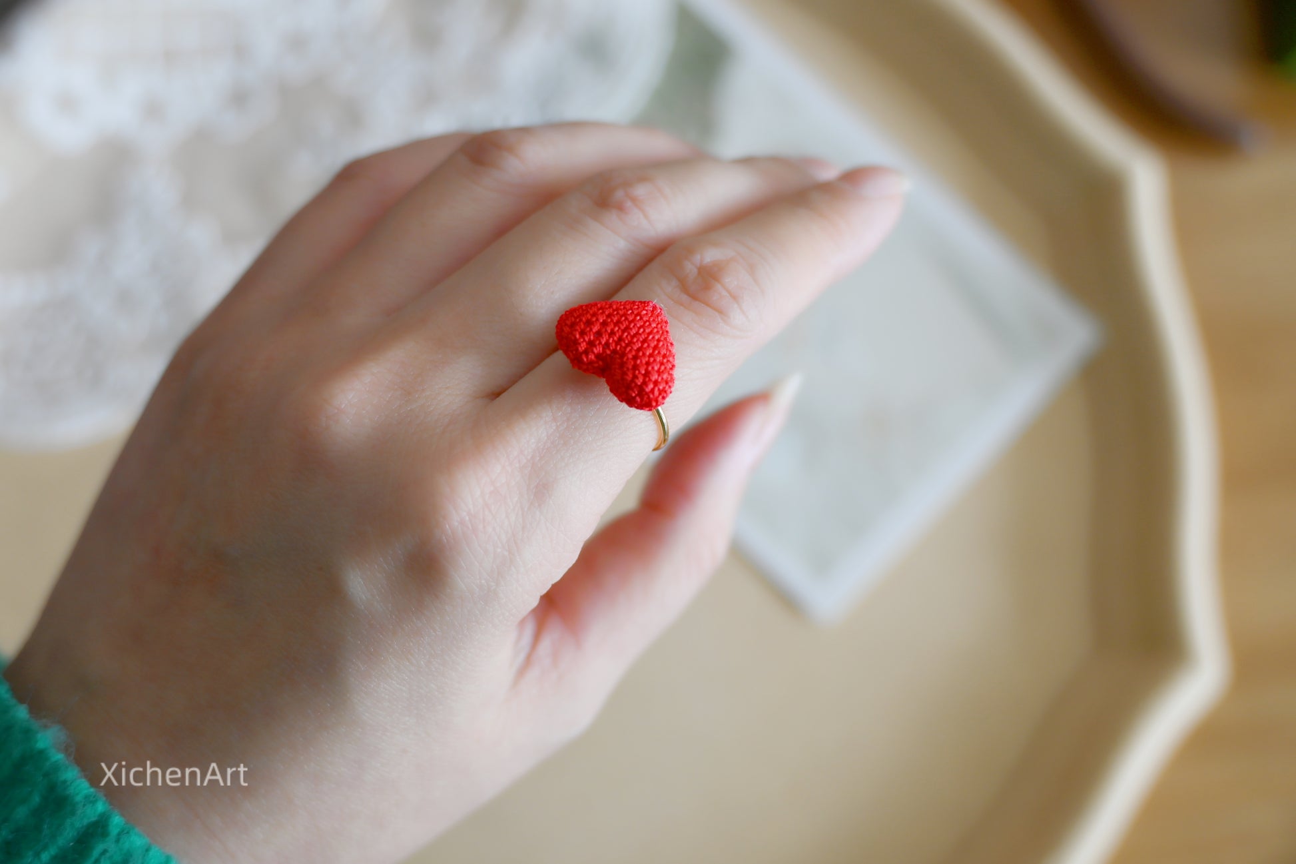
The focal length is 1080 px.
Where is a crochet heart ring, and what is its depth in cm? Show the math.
Pixel: (623, 352)
Opposite edges: (581, 305), (669, 437)
Size in the image = sqrt((669 - 581)**2 + (437 - 305)**2) = 159 px
Actual size ~ 2.5 cm
Depth = focal length * actual size / size in the image = 1080 * 2.5 / 159 = 17.0 cm
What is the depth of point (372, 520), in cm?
17.3
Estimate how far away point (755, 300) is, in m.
0.193
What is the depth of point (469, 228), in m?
0.206
